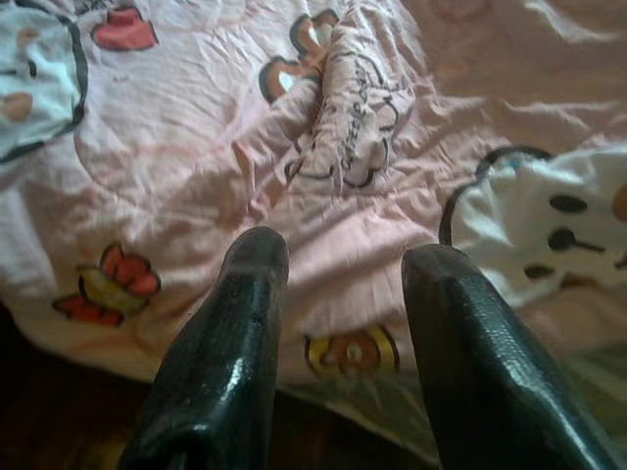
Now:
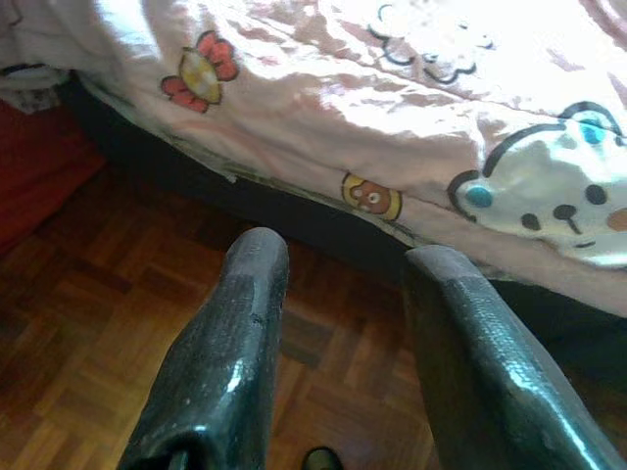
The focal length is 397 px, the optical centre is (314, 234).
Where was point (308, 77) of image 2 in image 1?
hidden
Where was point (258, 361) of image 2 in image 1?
on the gripper
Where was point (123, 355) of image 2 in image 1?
out of view
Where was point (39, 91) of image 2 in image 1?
out of view
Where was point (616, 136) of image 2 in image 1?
out of view
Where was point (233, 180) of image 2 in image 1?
hidden
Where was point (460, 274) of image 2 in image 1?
on the gripper
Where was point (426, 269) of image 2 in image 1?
on the gripper
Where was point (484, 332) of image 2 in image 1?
on the gripper
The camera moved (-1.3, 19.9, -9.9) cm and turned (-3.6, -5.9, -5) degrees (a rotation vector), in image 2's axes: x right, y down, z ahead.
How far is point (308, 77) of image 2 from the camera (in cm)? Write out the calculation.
Same point in image 1: hidden, so can't triangulate
Depth by eye ~ 40.8 cm
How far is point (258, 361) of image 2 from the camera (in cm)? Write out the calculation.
Same point in image 1: it moves with the camera, so can't triangulate
Depth by eye ~ 5.8 cm
